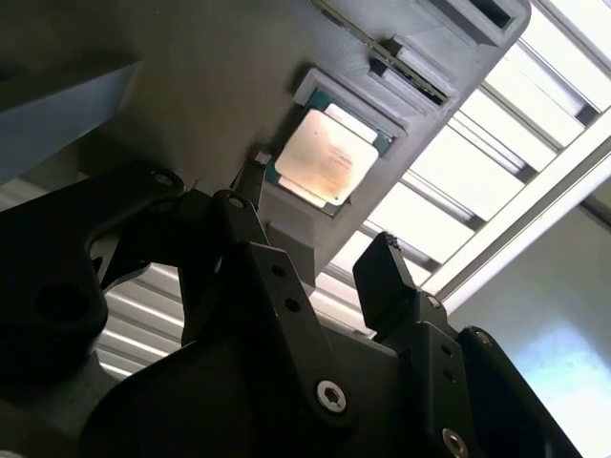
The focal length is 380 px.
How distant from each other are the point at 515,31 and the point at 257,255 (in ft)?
0.486

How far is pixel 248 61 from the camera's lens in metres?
0.178

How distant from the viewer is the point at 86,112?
15.0 centimetres

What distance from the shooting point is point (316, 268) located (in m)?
0.243

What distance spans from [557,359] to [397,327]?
183.0 centimetres

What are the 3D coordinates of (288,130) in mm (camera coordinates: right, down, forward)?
(-8, -51, 195)

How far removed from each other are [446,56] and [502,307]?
1424 mm

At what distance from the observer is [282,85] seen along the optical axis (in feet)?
0.602

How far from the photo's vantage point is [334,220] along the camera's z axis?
0.212m

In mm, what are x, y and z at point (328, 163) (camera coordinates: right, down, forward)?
(12, -32, 189)

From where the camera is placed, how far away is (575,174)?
0.712 feet

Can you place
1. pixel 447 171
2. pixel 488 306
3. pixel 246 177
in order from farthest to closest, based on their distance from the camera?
pixel 488 306 > pixel 447 171 > pixel 246 177

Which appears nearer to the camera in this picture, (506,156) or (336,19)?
(336,19)

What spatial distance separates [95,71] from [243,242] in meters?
0.110

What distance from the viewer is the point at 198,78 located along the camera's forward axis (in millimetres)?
182

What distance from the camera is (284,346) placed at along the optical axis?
6.7 centimetres

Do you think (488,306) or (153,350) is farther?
(488,306)

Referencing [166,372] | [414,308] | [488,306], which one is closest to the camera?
[166,372]

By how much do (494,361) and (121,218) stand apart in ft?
0.328

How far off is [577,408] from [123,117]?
226.3cm

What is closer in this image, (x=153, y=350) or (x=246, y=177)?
(x=246, y=177)

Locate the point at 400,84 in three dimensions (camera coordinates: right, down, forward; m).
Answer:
(0.041, -0.062, 0.161)

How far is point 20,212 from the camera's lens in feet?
0.235
